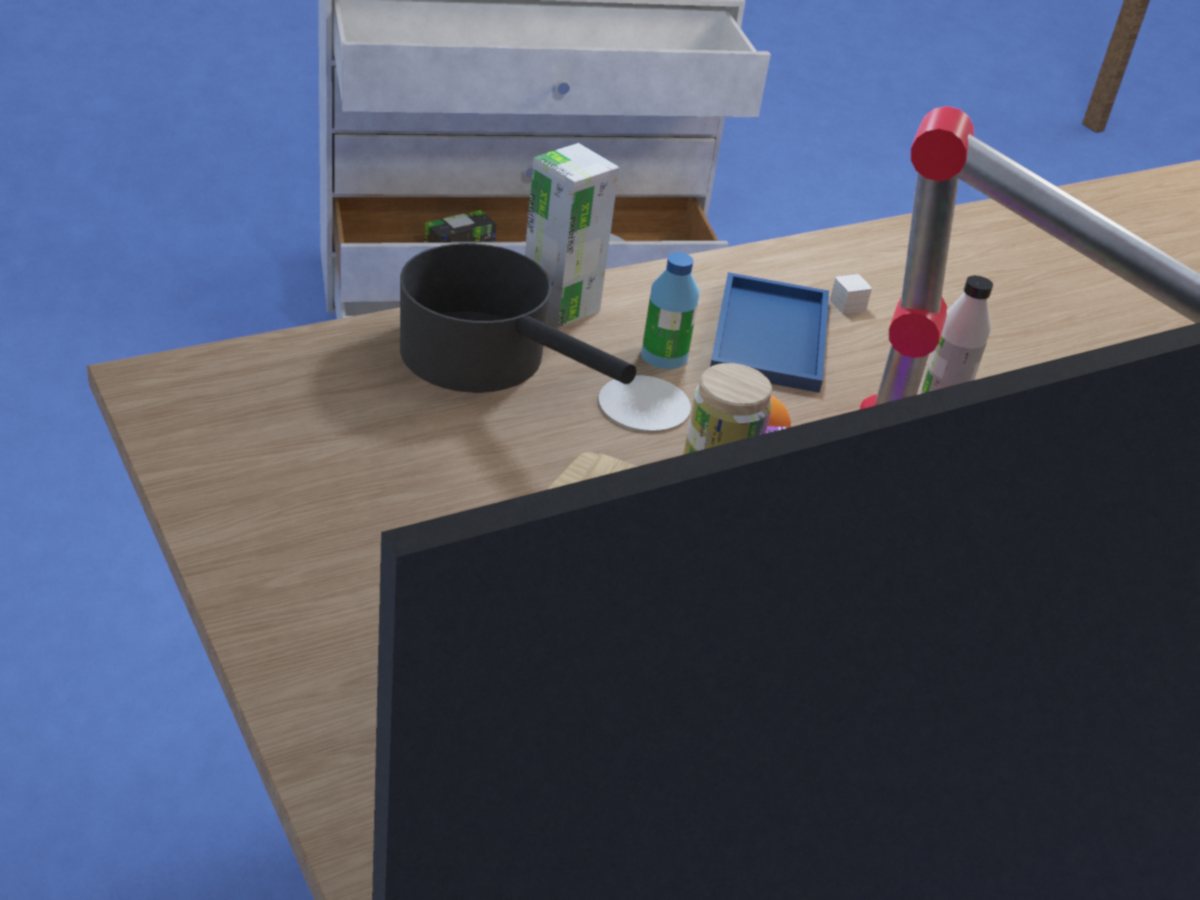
Checking: how far is the spot at <503, 374> from my camera right now? [centimeters] Round it. Answer: 160
What's the camera depth reading for the bottle at <671, 314>? [centimeters] Round it. Answer: 164
From where this photo was taken, how far away is the coaster at <645, 404>? [centimeters] Round it. Answer: 162
Find the distance between the block at <850, 294> and the camera. [centimeters] Round it. Answer: 181
In this picture, how far from the camera is the box at <571, 228>? [centimeters] Round it. Answer: 165
From the camera's point of view, is the spot at <758, 234> or the spot at <688, 337> farther away? Answer: spot at <758, 234>
What depth would a depth sensor at the camera report for the spot at <494, 229>? [centimeters] Round it. Answer: 311
